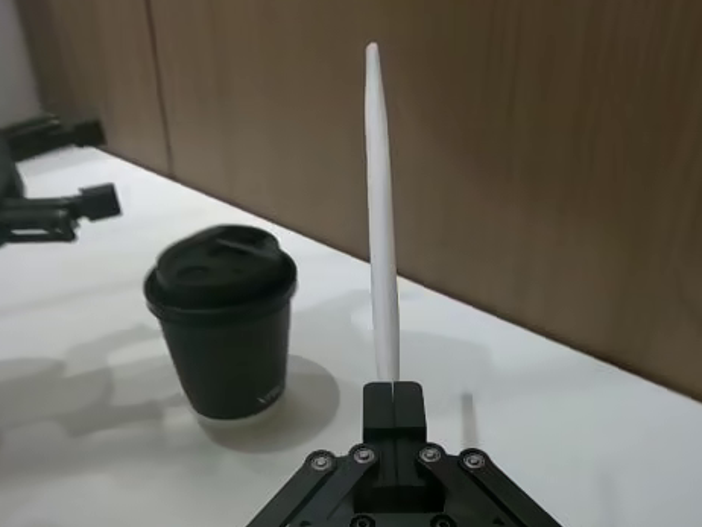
Measured in 3D, the distance from the cup at 227,334 to point 556,119 is twenty-five centimetres.
Ranking the cup at 227,334 and point 224,25 by depth, the farther comes out as point 224,25.
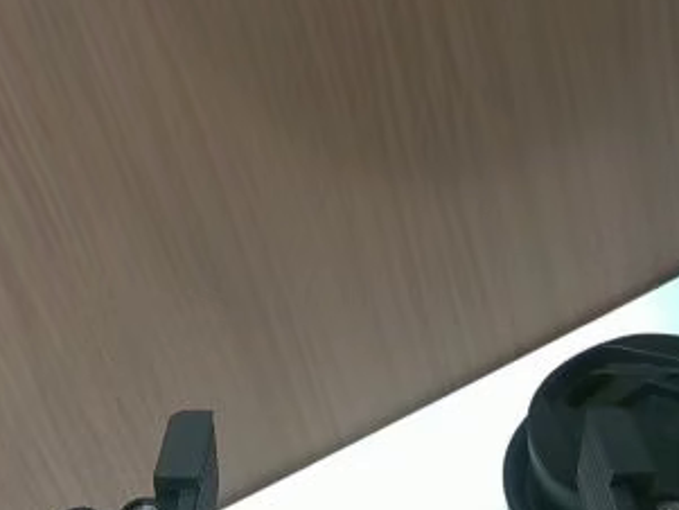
Measured in 3D, the distance from point 472,411 to point 671,438 is twenty-one centimetres.
Ranking point 668,269 and point 461,109 by depth, the farther comes out as point 668,269.
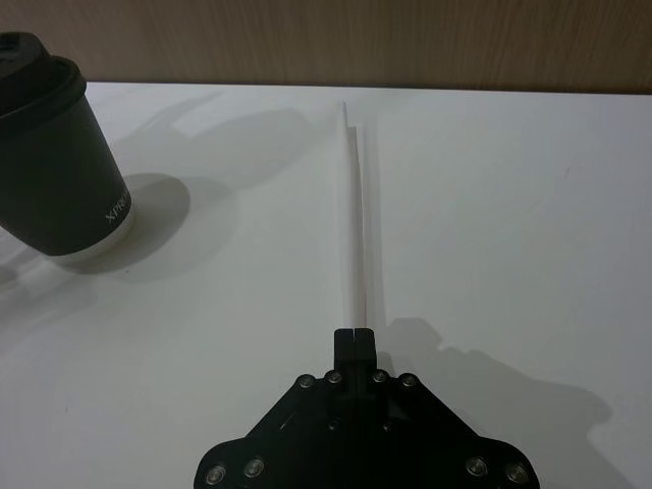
Measured in 3D, the distance from the cup at 56,153 to the white straw at 354,204 is sixteen centimetres.
Ranking the white straw at 354,204 and point 314,284 by depth, the farther comes out as the white straw at 354,204.
